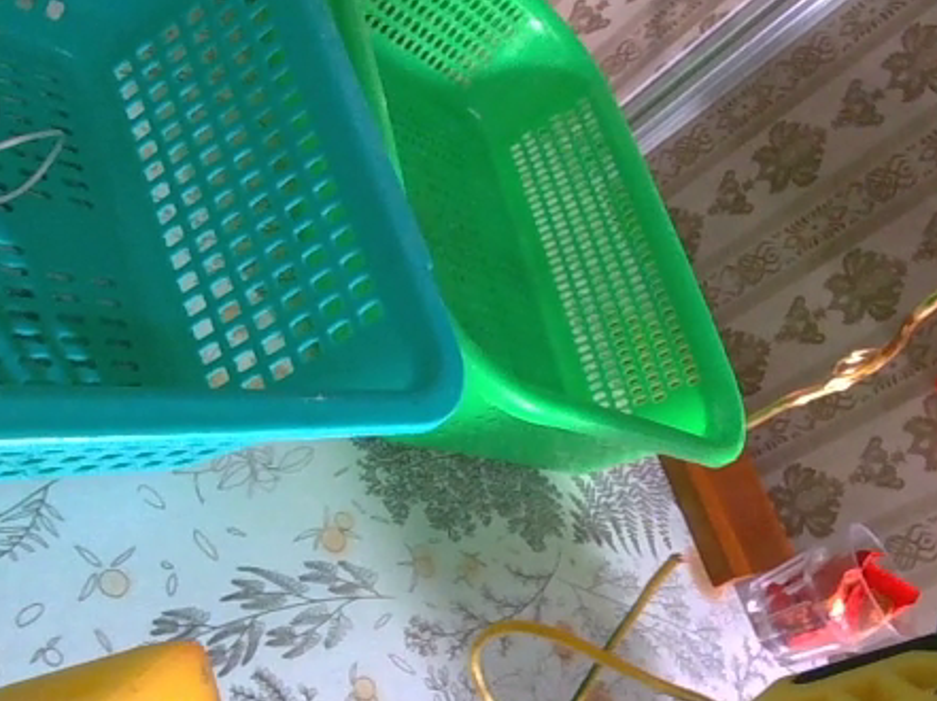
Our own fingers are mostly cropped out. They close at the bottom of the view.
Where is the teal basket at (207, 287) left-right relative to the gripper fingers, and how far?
Left 144 millimeters

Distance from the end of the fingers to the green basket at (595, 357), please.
448 millimeters

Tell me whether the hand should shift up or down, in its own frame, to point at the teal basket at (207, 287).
Down

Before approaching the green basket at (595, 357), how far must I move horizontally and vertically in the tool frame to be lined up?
Right 6 millimeters, then down 154 millimeters

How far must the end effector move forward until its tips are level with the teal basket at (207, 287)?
226 millimeters

